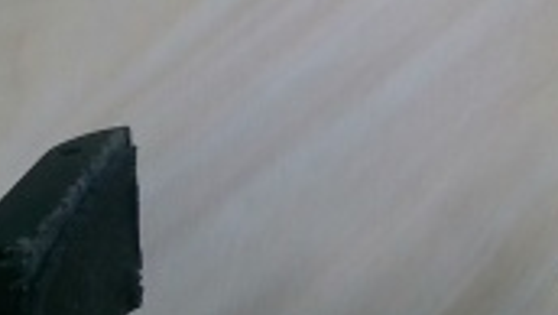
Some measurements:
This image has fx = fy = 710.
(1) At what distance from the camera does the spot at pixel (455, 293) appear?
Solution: 13.5 centimeters
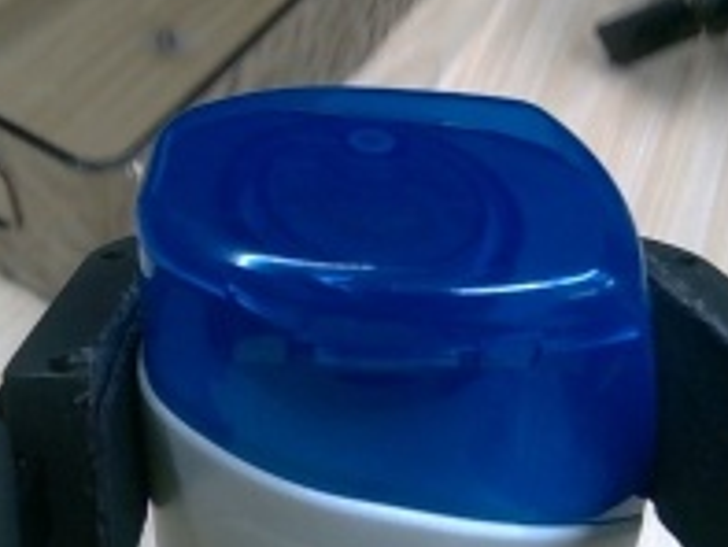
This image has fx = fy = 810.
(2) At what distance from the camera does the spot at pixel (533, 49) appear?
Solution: 37.4 centimeters
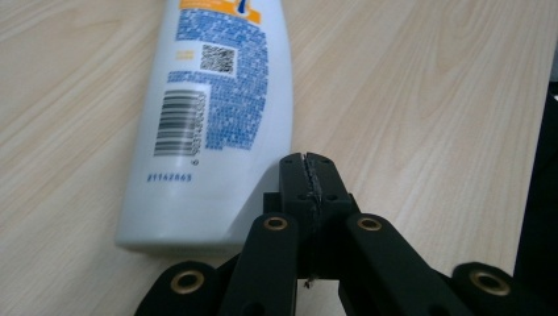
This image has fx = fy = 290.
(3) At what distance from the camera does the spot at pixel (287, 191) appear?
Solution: 8.3 centimeters
